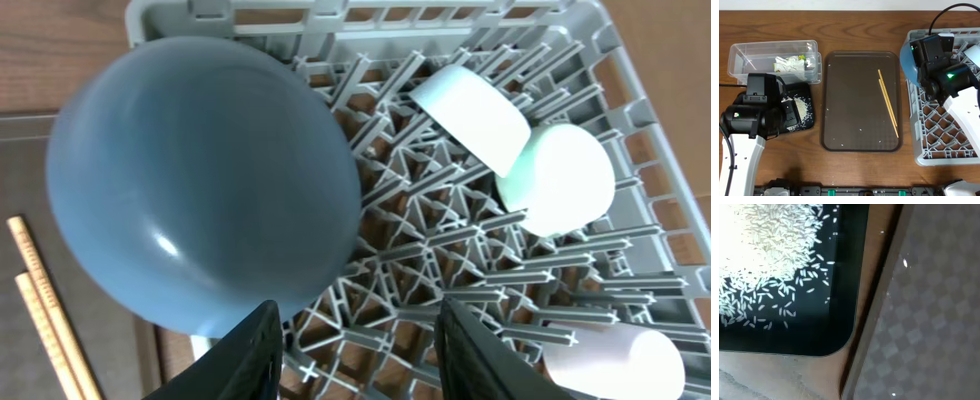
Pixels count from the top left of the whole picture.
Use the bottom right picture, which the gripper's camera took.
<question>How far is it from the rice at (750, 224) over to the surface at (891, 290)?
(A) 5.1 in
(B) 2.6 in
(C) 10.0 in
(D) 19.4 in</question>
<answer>(A)</answer>
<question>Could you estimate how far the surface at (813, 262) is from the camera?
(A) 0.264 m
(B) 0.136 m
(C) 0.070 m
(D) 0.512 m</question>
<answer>(A)</answer>
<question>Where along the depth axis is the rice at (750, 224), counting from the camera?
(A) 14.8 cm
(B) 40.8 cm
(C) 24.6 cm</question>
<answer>(C)</answer>
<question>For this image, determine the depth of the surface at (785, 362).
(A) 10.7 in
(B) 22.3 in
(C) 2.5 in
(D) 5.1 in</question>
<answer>(A)</answer>
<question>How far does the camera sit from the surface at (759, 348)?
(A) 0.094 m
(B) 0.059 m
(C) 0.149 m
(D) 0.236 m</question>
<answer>(D)</answer>
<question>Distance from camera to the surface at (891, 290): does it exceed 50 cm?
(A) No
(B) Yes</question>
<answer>(A)</answer>
